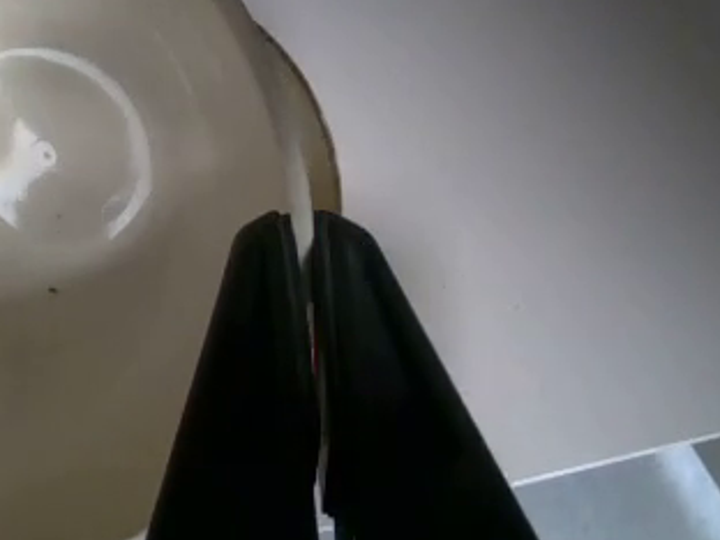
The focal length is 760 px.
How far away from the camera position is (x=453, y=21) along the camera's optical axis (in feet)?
0.670

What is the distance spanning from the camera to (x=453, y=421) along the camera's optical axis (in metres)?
0.086

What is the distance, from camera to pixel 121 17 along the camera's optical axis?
0.154m

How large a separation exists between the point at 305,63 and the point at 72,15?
6.9 centimetres

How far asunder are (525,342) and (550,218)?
3.1 centimetres

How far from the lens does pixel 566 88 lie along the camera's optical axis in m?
0.197

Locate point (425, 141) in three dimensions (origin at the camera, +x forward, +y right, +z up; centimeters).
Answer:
(19.9, 1.6, 3.3)

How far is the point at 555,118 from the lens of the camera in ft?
0.641

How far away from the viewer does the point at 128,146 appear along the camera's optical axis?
172mm

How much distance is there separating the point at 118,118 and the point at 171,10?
34 mm

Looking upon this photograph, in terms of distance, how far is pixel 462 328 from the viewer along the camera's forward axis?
190 mm

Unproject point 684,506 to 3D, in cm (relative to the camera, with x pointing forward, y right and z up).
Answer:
(53.2, 20.8, -15.4)

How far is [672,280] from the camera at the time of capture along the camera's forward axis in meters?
0.185

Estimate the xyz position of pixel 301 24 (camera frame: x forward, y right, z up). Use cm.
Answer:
(21.1, -1.7, 6.9)

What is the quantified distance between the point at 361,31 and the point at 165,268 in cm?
8.7

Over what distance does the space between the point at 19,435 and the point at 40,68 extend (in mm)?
86

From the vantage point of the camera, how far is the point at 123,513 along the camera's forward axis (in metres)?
0.150

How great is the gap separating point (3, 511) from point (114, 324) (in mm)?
48
